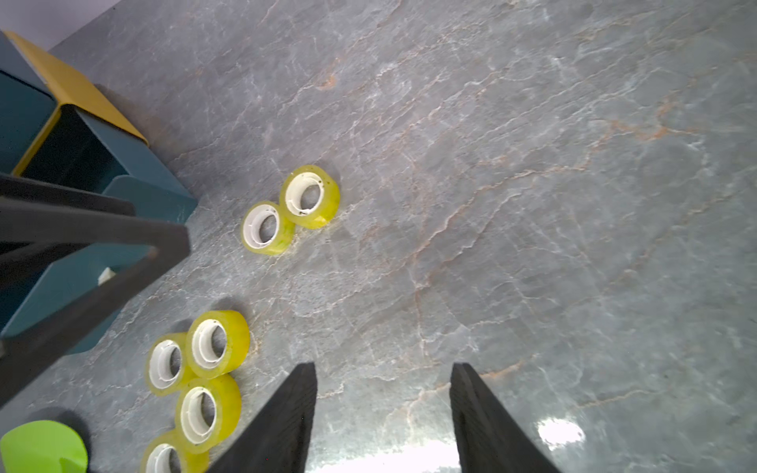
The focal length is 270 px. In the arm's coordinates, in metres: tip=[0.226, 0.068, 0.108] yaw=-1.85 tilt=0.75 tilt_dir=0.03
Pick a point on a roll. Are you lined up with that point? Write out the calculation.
Roll: pixel (308, 176)
Spot straight below the gripper: (419, 342)
Error right in the picture: about -0.089 m
Error up in the picture: about 0.122 m
Picture right, in the arm's axes = (cos(yaw), sin(yaw)) = (cos(-1.85), sin(-1.85)) = (-0.276, -0.961)
Picture up, in the arm's axes = (-sin(yaw), cos(yaw)) = (0.961, -0.276)
Move = error right * picture right + error up * picture up = -0.089 * (-0.276, -0.961) + 0.122 * (0.961, -0.276) = (0.142, 0.052) m
New position = tip + move = (0.226, 0.068) + (0.142, 0.052) = (0.368, 0.120) m
Distance to move = sqrt(0.142^2 + 0.052^2) = 0.151 m
Lined up (within 0.02 m)? 0.151 >= 0.02, so no
